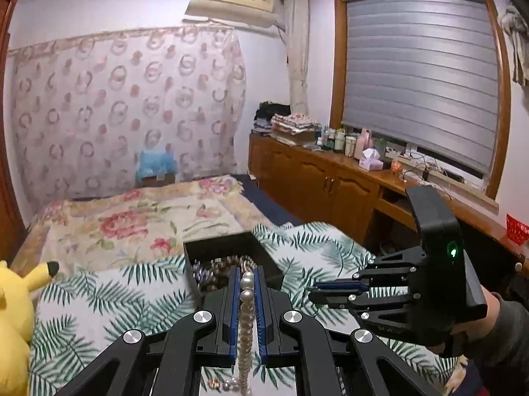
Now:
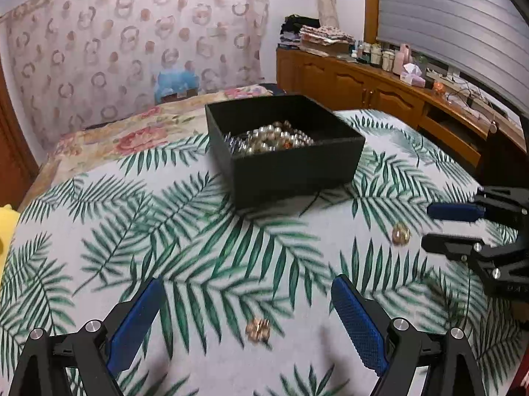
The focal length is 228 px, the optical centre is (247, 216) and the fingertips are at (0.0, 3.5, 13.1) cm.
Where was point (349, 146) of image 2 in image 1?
[273, 283]
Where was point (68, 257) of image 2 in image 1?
[95, 337]
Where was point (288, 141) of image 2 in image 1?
[239, 266]
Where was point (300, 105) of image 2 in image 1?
[250, 239]
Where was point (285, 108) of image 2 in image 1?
[239, 242]
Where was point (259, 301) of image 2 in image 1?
[215, 369]
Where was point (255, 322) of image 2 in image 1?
[212, 379]
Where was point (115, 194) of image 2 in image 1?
[123, 297]
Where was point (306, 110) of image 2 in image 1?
[253, 244]
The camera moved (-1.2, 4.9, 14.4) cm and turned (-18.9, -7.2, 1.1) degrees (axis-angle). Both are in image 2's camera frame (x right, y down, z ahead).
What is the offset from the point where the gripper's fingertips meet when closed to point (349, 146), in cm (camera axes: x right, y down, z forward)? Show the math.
Match in image 1: (273, 283)
Lens distortion: too large to triangulate
Depth ≈ 18.1 cm
Right of the camera ≈ 9.1 cm
Down from the camera ≈ -6.2 cm
From the fingertips = (right, down, depth) - fingertips = (9.1, -6.2, 18.1) - (0.0, 3.5, 13.1) = (9.1, -9.7, 5.0) cm
Would closing now pinch that exact spot? no
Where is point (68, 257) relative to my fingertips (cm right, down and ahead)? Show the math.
Match in image 1: (95, 337)
Lens distortion: too large to triangulate
Depth ≈ 16.6 cm
Right of the camera ≈ -17.1 cm
Down from the camera ≈ 4.0 cm
From the fingertips = (right, down, depth) - fingertips = (-17.1, 4.0, 16.6) - (0.0, 3.5, 13.1) = (-17.1, 0.5, 3.5) cm
Would closing now pinch that exact spot? no
